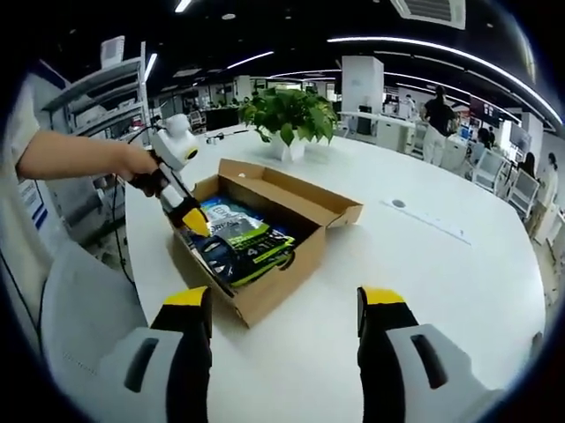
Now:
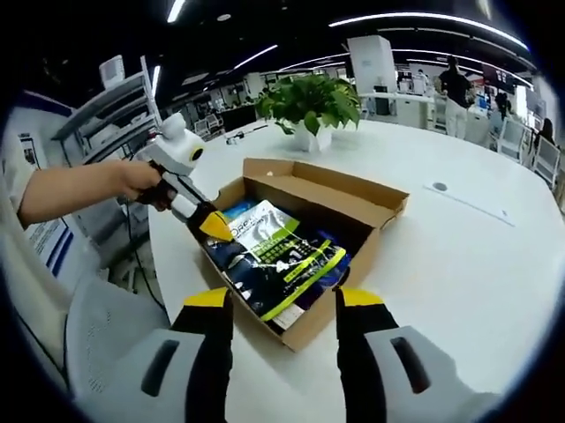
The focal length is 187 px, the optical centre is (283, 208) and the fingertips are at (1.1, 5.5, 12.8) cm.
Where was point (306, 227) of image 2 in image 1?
[266, 222]
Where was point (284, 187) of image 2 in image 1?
[253, 187]
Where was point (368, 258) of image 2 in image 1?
[315, 255]
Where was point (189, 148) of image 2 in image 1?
[187, 148]
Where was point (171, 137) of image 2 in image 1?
[174, 135]
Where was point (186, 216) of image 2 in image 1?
[172, 206]
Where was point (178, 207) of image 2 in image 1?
[167, 196]
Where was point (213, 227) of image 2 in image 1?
[194, 221]
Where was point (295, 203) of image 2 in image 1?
[260, 201]
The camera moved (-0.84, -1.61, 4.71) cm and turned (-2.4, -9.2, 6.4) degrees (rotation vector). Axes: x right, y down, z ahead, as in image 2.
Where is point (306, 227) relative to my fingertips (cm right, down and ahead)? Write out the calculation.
Same point in image 1: (266, 222)
Lens distortion: small
Without the rotation = (266, 222) rotated by (2.4, 9.2, -6.4) degrees = (297, 214)
Disparity in y = 214 − 227 = -13 px
Pixels from centre = 214 − 208 = 6 px
Depth = (focal length × move down − pixels from centre × move ahead) / disparity = (187 × (-1.61) − 6 × 4.71) / (-13) = (-301.07 − 28.26) / (-13) = -329.33 / (-13) = 25.3 cm
Right of the camera ≈ 3.2 cm
Down from the camera ≈ 2.7 cm
Offset = (right, down, depth) − fingertips = (3.2, 2.7, 25.3) − (1.1, 5.5, 12.8) = (2.1, -2.8, 12.5) cm
Between the fingers? no
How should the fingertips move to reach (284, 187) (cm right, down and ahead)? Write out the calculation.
Same point in image 1: (253, 187)
Lens distortion: small
Without the rotation = (253, 187) rotated by (2.4, 9.2, -6.4) degrees = (281, 181)
Disparity in y = 181 − 187 = -6 px, too small to triangulate
Depth by eye ≈ 35.7 cm
Right of the camera = (x − centre x) × depth / focal length = (284 − 283) × 35.7 / 187 = 0.2 cm
Down from the camera = (y − centre y) × depth / focal length = (187 − 208) × 35.7 / 187 = -4.0 cm
Offset = (right, down, depth) − fingertips = (0.2, -4.0, 35.7) − (1.1, 5.5, 12.8) = (-0.9, -9.5, 22.9) cm
Between the fingers? no
